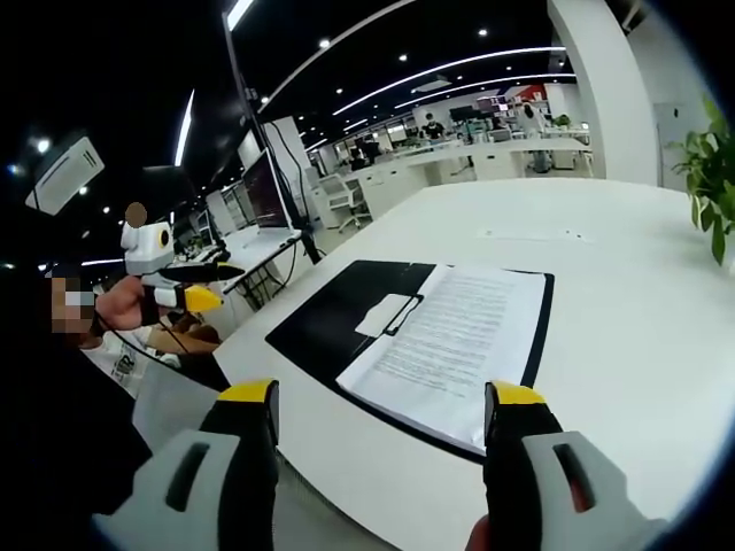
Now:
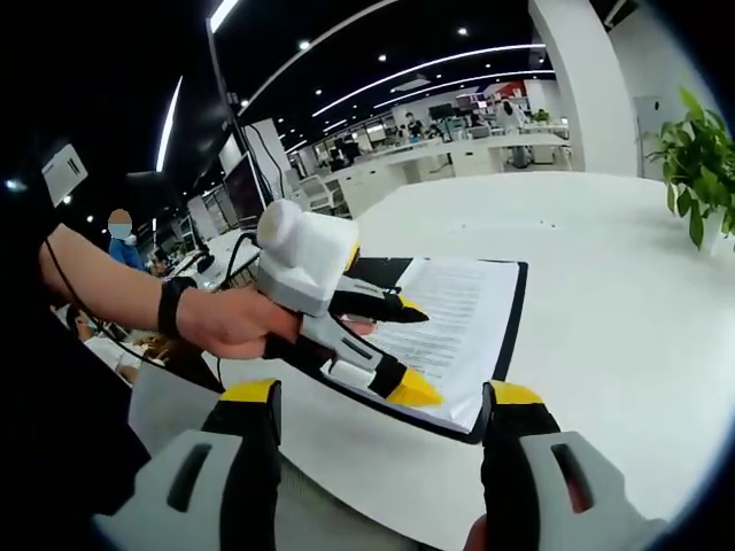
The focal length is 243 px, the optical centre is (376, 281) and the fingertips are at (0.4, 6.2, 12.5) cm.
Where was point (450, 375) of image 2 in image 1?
[474, 395]
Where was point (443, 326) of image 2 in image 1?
[467, 341]
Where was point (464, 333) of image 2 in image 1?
[489, 349]
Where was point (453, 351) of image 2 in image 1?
[476, 368]
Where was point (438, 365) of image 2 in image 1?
[460, 383]
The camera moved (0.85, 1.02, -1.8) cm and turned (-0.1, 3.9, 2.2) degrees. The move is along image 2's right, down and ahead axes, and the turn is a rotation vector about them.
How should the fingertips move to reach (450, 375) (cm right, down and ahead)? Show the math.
Match in image 1: (474, 395)
Lens distortion: too large to triangulate
Depth by eye ≈ 24.7 cm
Right of the camera ≈ 8.2 cm
Down from the camera ≈ 10.5 cm
Offset = (right, down, depth) - fingertips = (8.2, 10.5, 24.7) - (0.4, 6.2, 12.5) = (7.8, 4.3, 12.2) cm
Between the fingers? no
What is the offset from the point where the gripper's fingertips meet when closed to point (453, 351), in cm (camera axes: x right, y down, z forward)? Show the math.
Match in image 1: (476, 368)
Lens distortion: too large to triangulate
Depth by eye ≈ 27.6 cm
Right of the camera ≈ 9.2 cm
Down from the camera ≈ 8.5 cm
Offset = (right, down, depth) - fingertips = (9.2, 8.5, 27.6) - (0.4, 6.2, 12.5) = (8.8, 2.3, 15.1) cm
Between the fingers? no
